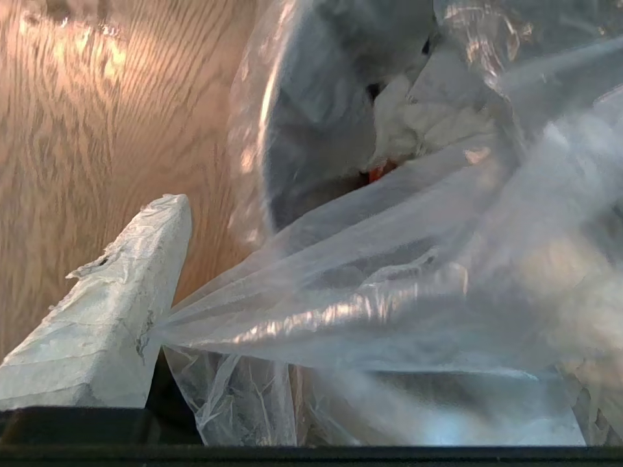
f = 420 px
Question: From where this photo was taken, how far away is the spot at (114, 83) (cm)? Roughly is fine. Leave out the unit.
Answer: 47

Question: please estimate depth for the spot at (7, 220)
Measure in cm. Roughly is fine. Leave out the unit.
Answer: 56

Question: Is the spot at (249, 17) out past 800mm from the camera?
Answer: nope

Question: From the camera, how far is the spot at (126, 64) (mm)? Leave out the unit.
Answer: 459

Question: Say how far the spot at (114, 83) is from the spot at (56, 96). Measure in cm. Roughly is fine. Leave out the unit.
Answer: 8

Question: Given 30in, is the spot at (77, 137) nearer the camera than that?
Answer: yep

